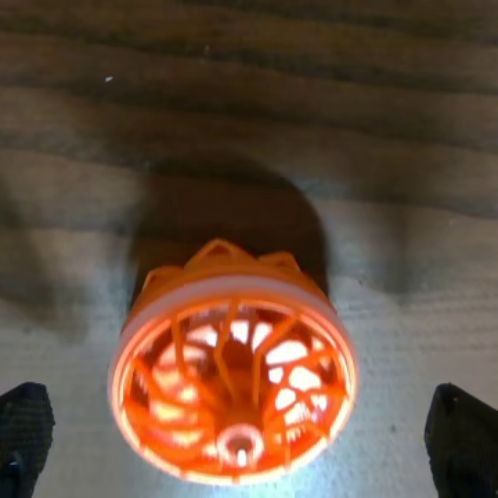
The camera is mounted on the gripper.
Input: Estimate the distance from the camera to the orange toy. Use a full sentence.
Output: The distance between the lens and the orange toy is 3.3 in.
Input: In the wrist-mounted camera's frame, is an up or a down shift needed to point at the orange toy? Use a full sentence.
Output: In the camera picture, the jaws need to travel toward the orange toy by going up.
